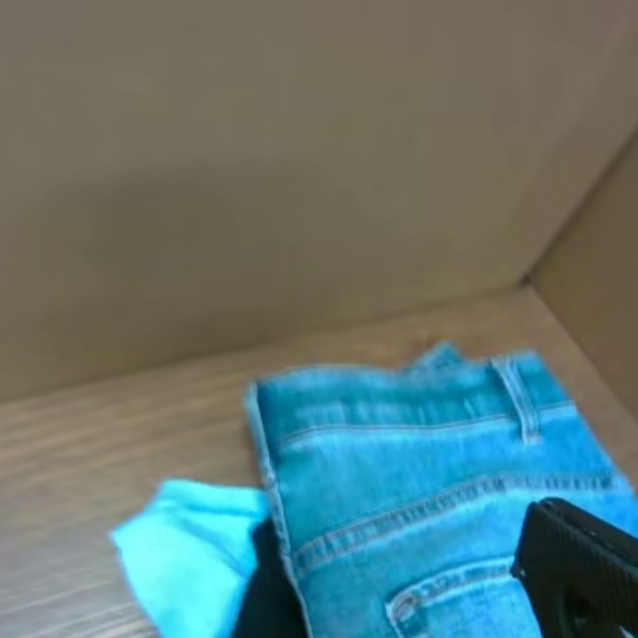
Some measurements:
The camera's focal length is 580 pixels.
(1) Under 0.13 m from my fingertips to the denim @ [412, 454]? Return JSON.
Solution: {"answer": false}
